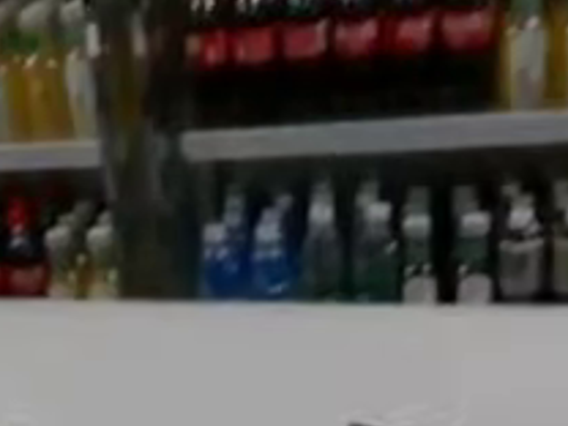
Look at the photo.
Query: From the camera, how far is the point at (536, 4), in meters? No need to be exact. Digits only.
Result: 1.23
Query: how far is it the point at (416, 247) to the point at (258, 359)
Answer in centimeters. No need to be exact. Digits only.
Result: 81
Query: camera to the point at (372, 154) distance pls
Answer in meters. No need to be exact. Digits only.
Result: 1.51
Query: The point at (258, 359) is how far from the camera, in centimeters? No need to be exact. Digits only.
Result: 53
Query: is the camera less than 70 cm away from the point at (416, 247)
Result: No.
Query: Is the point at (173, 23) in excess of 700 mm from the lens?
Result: Yes.
